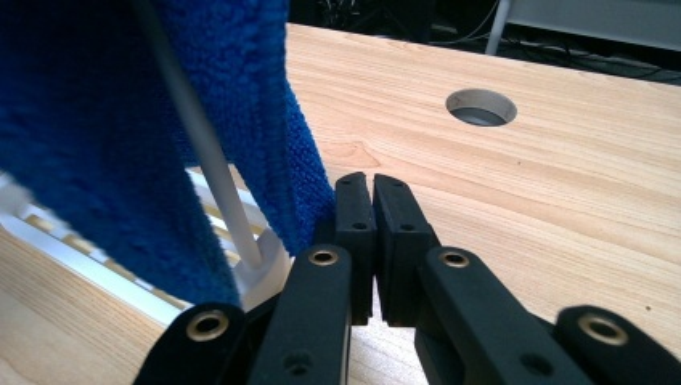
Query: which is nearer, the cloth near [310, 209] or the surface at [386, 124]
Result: cloth near [310, 209]
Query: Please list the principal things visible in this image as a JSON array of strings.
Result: ["blue towel", "white rack", "black gripper", "wooden tabletop", "round hole in the tabletop", "cables"]
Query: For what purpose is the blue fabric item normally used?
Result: Drying or wiping
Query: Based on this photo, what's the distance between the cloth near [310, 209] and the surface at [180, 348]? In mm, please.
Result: 50
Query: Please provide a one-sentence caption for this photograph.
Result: A robotic gripper is positioned beside a hanging item above a wooden surface.
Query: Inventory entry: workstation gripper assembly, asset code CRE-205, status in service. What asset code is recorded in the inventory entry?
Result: CRE-205
